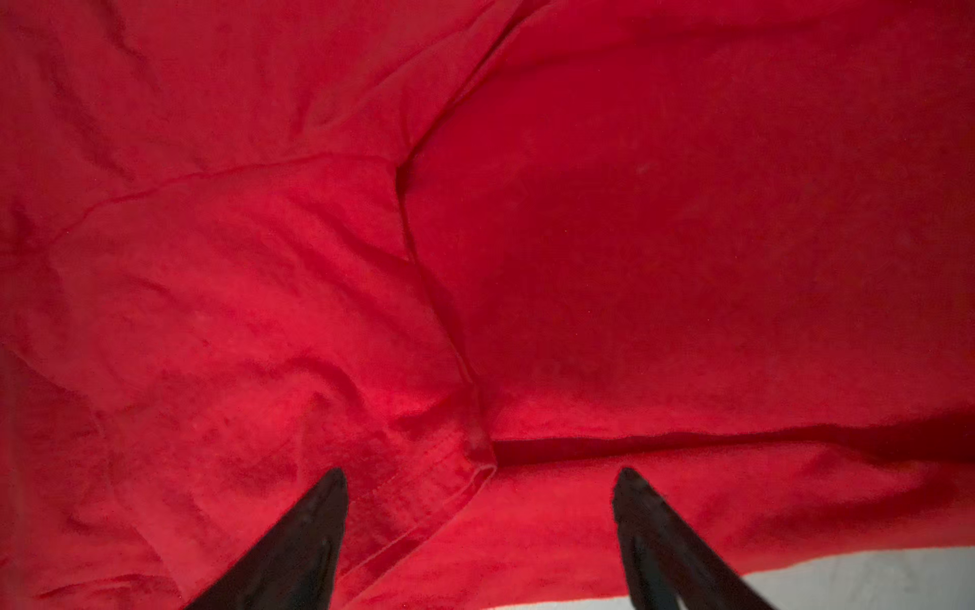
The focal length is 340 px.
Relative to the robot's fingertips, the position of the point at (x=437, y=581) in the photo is lower.
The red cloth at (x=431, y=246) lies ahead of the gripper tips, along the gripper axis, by 9.5cm.
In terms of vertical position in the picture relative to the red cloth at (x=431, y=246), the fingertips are further down.
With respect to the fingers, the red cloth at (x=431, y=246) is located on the left.
